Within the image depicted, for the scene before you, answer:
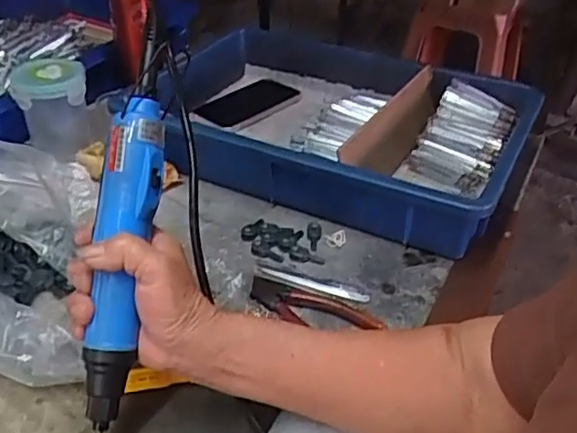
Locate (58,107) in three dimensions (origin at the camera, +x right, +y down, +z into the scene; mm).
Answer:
(-246, -117, 650)

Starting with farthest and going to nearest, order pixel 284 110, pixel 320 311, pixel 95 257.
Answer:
pixel 284 110, pixel 320 311, pixel 95 257

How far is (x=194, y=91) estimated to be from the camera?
2.476ft

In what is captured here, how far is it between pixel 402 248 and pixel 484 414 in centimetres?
22.0

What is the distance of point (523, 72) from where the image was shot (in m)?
1.521

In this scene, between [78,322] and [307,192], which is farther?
[307,192]

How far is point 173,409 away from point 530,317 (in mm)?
251

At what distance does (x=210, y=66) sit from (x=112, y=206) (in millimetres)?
420

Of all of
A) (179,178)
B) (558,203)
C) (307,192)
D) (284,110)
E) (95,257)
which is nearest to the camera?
(95,257)

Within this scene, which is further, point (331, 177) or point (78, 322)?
point (331, 177)

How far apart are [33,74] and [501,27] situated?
1.121m

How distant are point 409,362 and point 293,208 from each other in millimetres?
266

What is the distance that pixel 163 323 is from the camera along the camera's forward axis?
372mm

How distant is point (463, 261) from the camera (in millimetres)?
557

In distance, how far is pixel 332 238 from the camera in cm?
58.1

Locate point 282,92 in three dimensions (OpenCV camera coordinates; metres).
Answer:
(-0.008, -0.162, 0.796)

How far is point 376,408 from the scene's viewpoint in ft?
1.260

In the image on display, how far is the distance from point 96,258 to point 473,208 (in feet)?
0.996

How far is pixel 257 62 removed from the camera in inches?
31.64

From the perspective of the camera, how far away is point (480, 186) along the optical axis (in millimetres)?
634

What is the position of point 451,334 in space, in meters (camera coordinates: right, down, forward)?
(0.107, 0.077, 0.398)

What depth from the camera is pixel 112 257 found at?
367mm
